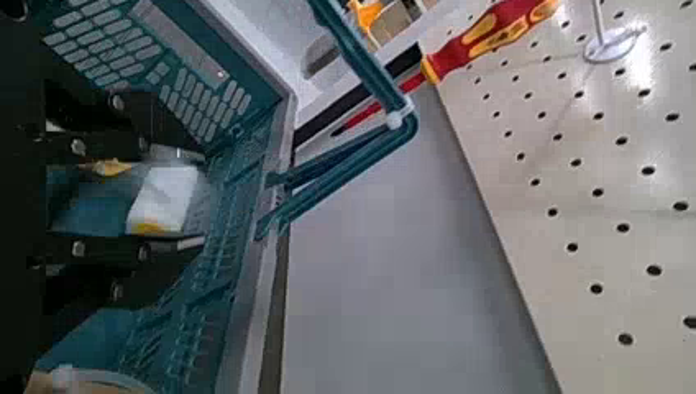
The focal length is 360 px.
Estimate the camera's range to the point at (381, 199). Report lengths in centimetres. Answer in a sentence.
The camera is separated from the point at (381, 199) by 40.6cm.
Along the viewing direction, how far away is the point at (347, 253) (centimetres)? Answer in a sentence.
From where the picture was taken, the point at (347, 253) is about 39.9cm away.
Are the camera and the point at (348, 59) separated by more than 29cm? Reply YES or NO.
NO
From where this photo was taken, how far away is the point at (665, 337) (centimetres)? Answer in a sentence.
The point at (665, 337) appears at a camera distance of 17.7cm.
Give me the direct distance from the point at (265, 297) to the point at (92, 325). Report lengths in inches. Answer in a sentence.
Measured in 3D, the distance from the point at (265, 297) to the point at (92, 325) is 6.1in.
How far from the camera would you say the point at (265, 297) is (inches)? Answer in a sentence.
Looking through the camera, the point at (265, 297) is about 7.7in away.
